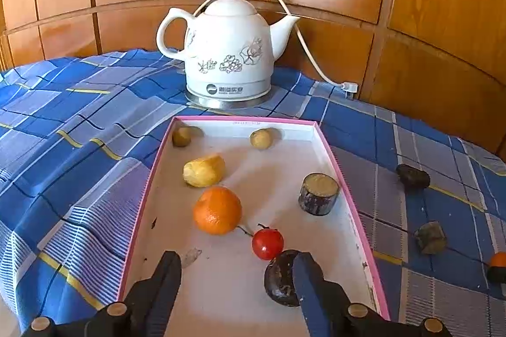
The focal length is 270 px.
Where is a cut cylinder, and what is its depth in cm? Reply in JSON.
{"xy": [318, 194], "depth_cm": 24.6}
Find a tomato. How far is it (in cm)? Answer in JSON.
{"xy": [268, 242], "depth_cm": 21.1}
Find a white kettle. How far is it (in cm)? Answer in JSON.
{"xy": [229, 57], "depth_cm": 36.7}
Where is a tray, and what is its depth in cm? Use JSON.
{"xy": [324, 234], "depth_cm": 24.5}
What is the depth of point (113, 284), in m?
0.198
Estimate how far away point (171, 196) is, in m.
0.273
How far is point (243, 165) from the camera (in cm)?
31.5
